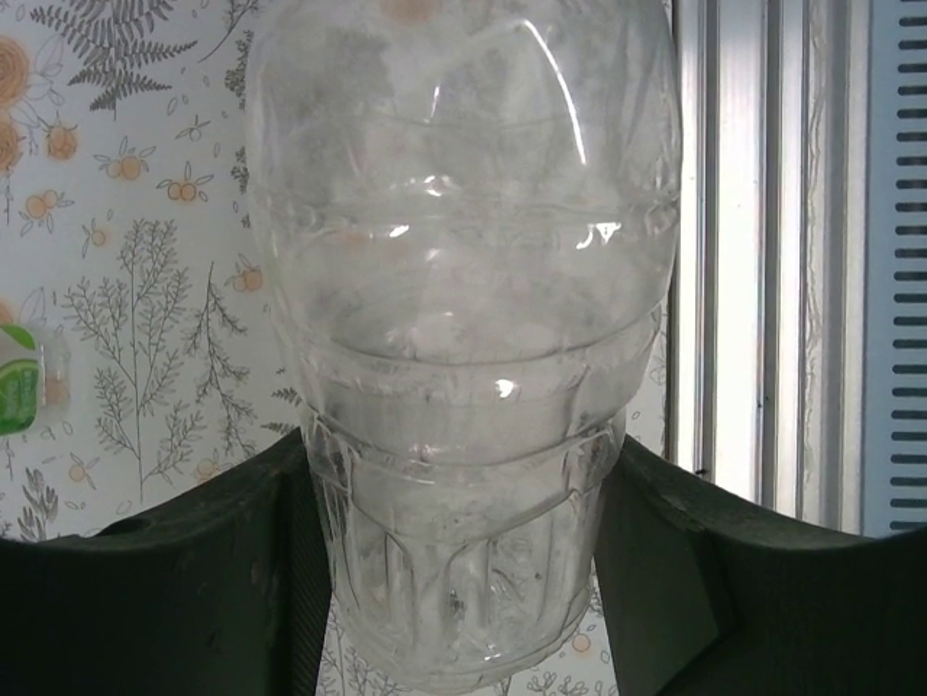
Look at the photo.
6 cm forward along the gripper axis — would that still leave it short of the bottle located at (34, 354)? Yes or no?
yes
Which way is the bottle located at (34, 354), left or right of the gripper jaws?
left
